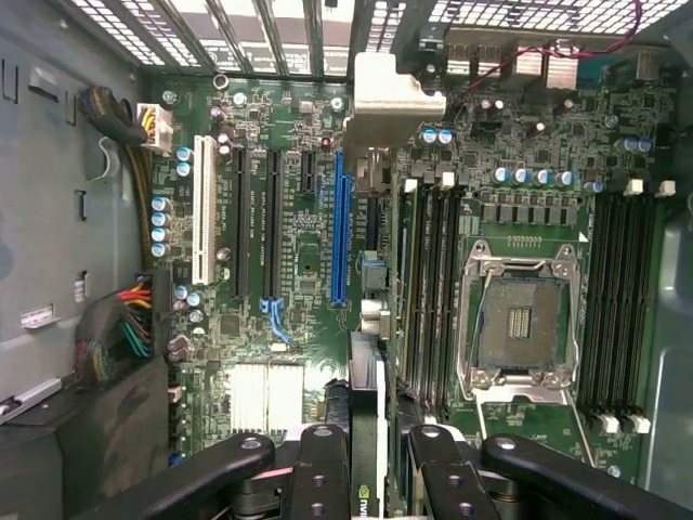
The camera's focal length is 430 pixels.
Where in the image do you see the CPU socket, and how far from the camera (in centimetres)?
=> (519, 325), 27.0cm
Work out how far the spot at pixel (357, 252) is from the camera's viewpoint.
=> About 26.4cm
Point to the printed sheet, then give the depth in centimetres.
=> Not in frame
